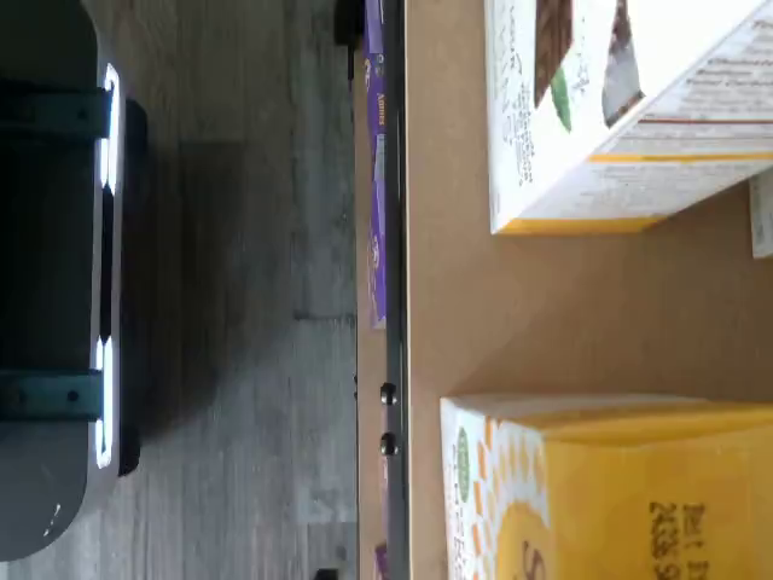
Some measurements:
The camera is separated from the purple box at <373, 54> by 73 centimetres.
